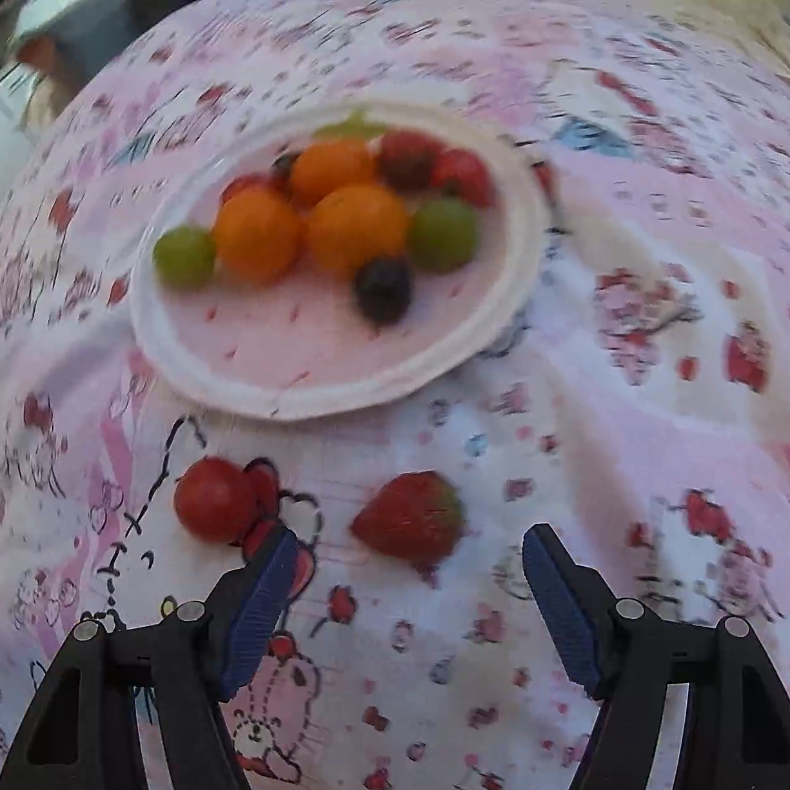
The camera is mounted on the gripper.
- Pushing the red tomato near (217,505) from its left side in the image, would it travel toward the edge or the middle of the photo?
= the middle
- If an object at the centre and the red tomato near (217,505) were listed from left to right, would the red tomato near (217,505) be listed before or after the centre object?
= before
